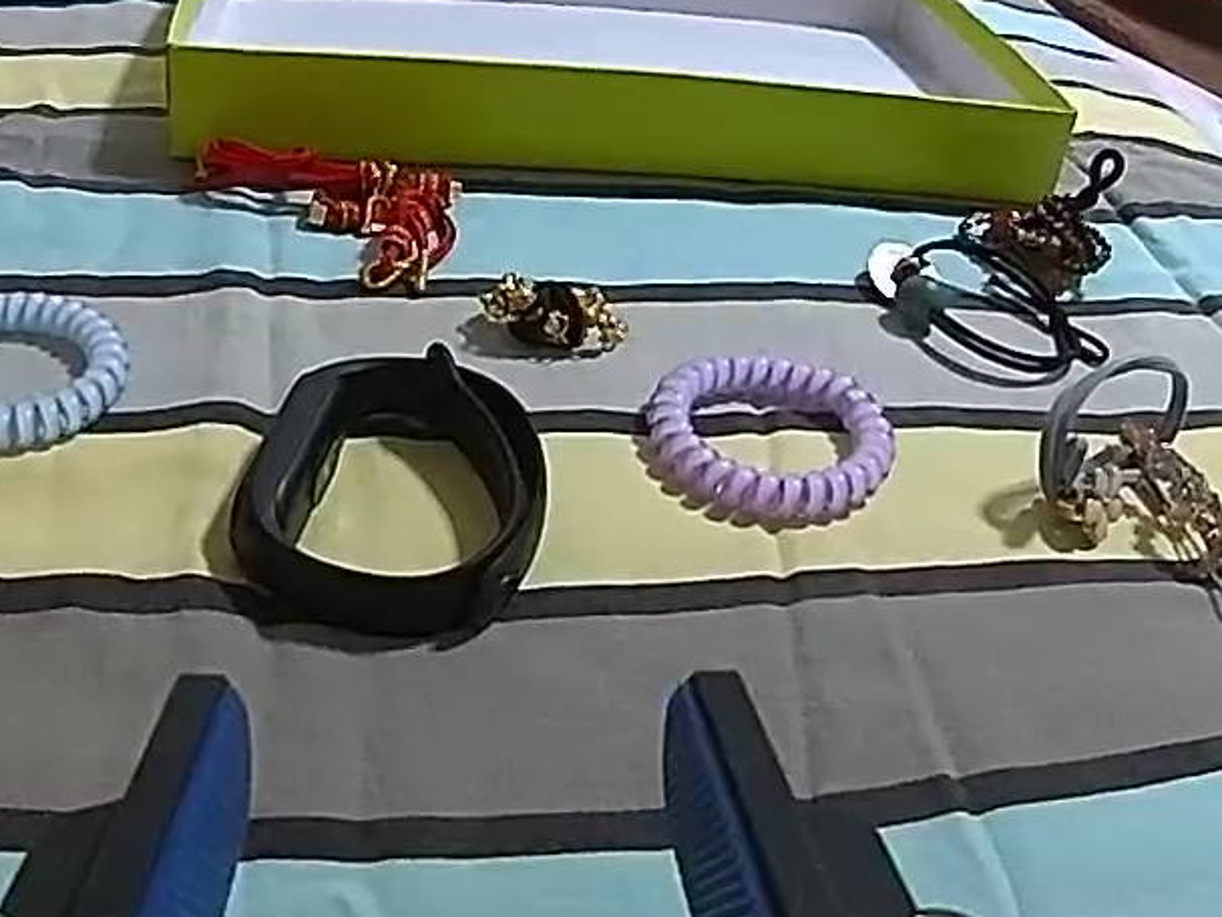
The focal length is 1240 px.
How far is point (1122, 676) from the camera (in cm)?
20.8
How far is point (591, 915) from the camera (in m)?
0.17
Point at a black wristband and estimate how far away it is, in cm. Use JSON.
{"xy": [372, 397], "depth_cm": 25.1}
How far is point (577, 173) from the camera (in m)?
0.35
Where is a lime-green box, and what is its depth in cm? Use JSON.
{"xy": [786, 17], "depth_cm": 47.3}
